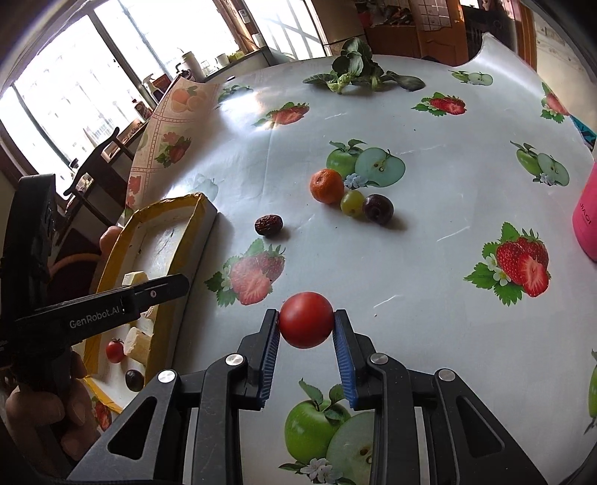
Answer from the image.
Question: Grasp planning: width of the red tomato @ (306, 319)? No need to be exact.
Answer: about 0.03 m

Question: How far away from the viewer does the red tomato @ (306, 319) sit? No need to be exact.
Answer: about 0.11 m

